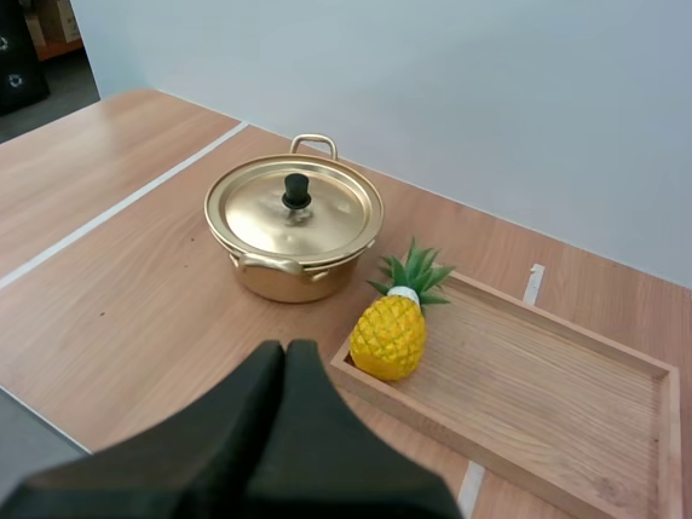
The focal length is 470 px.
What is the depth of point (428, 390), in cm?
38.6
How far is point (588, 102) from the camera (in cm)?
46.1
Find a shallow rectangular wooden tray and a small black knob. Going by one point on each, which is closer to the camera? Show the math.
Shallow rectangular wooden tray: at (531, 392), depth ≈ 39.1 cm
Small black knob: at (298, 191), depth ≈ 43.2 cm
Depths: 39.1 < 43.2
Answer: shallow rectangular wooden tray
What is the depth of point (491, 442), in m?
0.356
